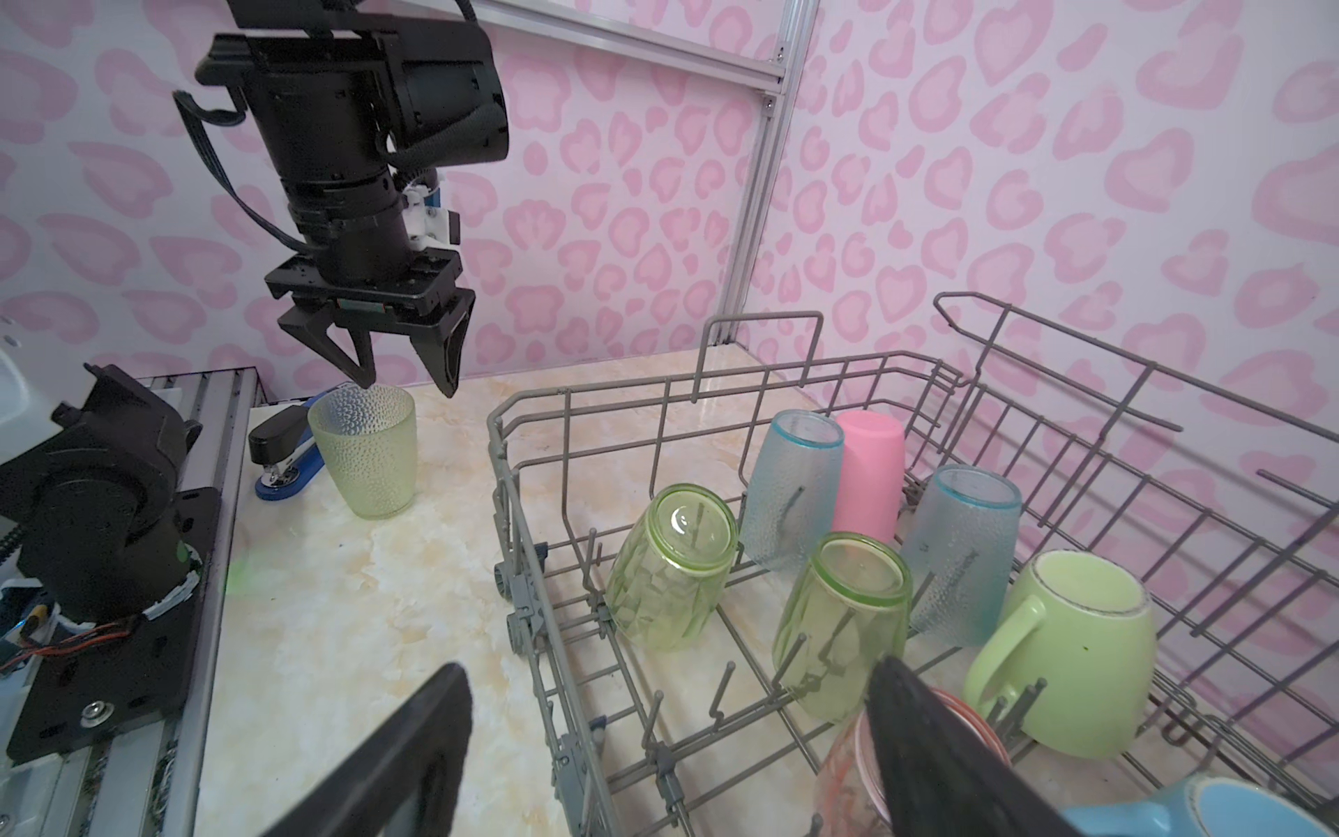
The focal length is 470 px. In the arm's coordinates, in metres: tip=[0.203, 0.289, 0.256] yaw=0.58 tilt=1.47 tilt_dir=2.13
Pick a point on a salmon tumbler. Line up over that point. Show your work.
Salmon tumbler: pixel (848, 768)
Going straight down, the gripper lands: below the image
Error right in the image ≈ 0.109 m
Error up in the image ≈ 0.050 m
Image right, in the arm's axes = (cos(yaw), sin(yaw)) = (cos(0.58), sin(0.58)) = (0.836, 0.548)
Image up, in the arm's axes = (-sin(yaw), cos(yaw)) = (-0.548, 0.836)
Move = error right * image right + error up * image up = 0.109 * (0.836, 0.548) + 0.050 * (-0.548, 0.836) = (0.064, 0.102) m
Goal = tip + move = (0.203, 0.289) + (0.064, 0.102) = (0.267, 0.391) m
Distance to move = sqrt(0.064^2 + 0.102^2) = 0.120 m
Already lined up (within 0.02 m)? 0.120 >= 0.02, so no
